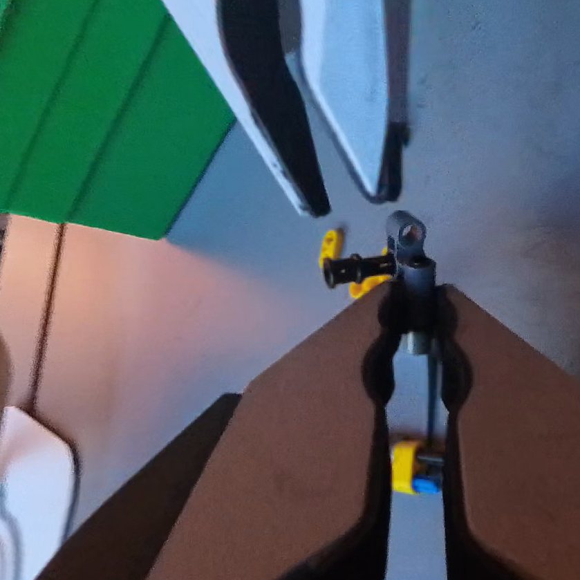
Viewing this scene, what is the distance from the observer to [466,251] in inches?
6.72

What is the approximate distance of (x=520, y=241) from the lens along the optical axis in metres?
0.155

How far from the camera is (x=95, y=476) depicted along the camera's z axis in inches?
14.14

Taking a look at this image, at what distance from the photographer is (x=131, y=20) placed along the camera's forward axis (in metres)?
0.267
